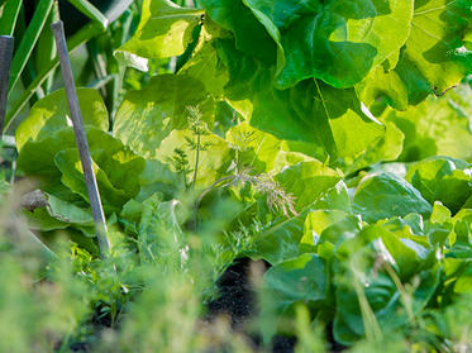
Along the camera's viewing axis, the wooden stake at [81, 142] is 36.1 inches out.
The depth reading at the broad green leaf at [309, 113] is 39.0 inches.
